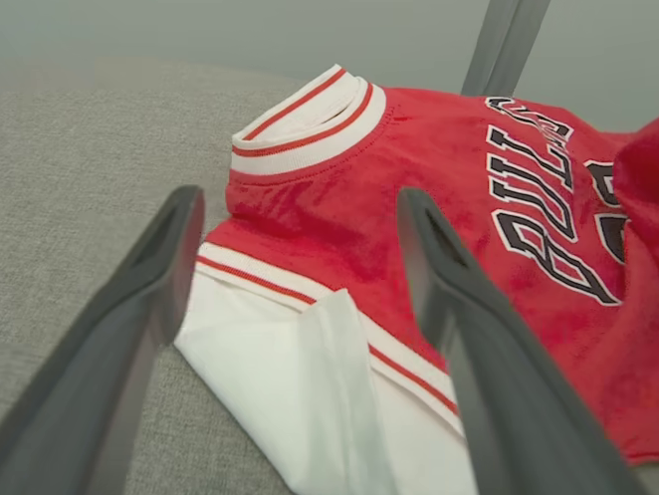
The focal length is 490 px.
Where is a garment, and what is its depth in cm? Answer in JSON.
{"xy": [358, 414], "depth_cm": 15.7}
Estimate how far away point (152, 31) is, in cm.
72.4
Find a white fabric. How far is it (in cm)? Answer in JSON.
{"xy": [367, 452], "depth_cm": 14.7}
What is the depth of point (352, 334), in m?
0.175
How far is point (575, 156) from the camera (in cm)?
29.6
